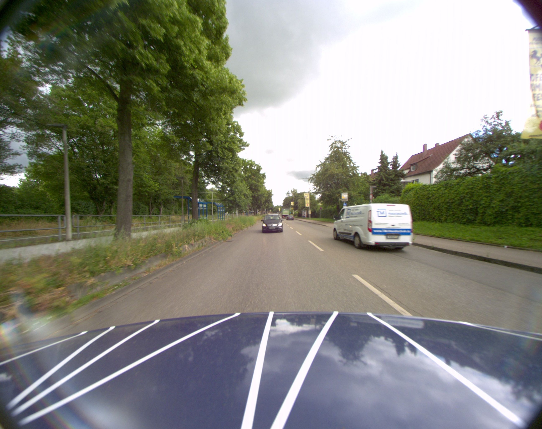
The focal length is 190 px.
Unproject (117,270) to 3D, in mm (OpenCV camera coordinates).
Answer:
(-3739, 1292, 4597)

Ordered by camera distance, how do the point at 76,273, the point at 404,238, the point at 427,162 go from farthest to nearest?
1. the point at 427,162
2. the point at 404,238
3. the point at 76,273

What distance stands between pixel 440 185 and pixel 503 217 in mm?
4548

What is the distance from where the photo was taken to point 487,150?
469 inches

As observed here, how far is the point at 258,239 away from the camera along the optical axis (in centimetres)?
1277

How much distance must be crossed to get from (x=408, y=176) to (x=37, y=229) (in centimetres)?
4426

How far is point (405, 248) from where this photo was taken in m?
6.42

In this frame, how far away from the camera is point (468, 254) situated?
7.16 m

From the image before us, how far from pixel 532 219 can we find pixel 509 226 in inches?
32.6

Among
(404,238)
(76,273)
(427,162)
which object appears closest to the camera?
(76,273)

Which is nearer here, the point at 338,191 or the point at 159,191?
the point at 338,191

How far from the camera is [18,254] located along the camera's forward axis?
5.20m

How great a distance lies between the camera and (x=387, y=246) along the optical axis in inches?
255

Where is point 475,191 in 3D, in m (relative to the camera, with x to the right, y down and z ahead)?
(11.67, -1.45, 10.89)

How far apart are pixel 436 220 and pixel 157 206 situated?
41.0m

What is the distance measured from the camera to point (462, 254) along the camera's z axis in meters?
7.28

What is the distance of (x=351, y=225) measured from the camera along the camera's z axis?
8.90 meters

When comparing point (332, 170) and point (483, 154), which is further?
point (332, 170)

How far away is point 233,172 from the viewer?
15508 millimetres

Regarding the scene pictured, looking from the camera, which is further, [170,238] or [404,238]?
[170,238]

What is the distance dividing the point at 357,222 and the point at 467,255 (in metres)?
3.91

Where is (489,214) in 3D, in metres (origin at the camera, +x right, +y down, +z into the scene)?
(11.31, -0.09, 9.90)

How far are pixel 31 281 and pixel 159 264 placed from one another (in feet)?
9.59
